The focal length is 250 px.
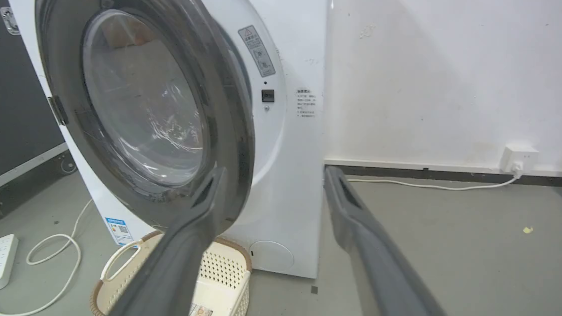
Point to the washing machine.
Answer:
(296, 193)

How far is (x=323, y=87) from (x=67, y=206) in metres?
1.18

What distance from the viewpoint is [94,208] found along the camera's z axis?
37.56 inches

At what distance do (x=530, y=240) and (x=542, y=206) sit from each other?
0.705 feet

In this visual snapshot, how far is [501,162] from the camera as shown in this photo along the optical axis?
3.071ft

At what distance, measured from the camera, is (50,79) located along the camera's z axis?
1.490 feet

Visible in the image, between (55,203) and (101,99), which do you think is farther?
(55,203)

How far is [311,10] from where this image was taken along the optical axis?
0.34m

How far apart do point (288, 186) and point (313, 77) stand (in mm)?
215

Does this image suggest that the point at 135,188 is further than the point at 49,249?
No

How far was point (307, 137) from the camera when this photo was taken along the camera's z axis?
0.43 metres

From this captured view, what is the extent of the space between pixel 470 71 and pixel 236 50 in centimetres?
81.3

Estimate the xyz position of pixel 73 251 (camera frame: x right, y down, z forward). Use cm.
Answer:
(-68.5, 30.8, 75.6)

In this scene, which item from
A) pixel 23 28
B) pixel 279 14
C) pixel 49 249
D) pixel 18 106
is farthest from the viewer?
pixel 18 106

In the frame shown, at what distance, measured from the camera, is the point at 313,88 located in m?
0.39

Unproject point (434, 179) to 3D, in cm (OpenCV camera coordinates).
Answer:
(61.4, 8.5, 99.6)

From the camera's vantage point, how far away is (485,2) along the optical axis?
0.72m

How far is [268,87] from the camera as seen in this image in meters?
0.42
